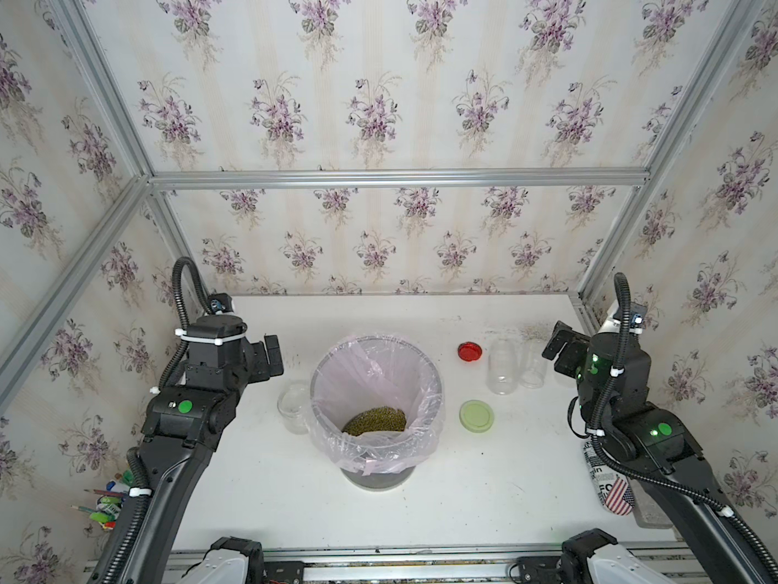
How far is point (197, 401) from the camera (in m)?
0.46
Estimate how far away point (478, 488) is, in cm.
86.5
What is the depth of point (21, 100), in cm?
64.4
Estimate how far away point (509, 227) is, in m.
1.12
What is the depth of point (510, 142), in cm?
94.4
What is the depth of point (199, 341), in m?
0.49
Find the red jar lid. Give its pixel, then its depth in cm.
(467, 352), 109.4 cm
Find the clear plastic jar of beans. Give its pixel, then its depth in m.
(504, 351), 1.075 m
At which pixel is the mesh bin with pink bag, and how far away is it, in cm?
(375, 407), 95.4 cm
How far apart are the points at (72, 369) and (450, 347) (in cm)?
84.0
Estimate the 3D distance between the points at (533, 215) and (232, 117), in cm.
78.1
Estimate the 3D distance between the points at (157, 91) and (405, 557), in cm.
106.8
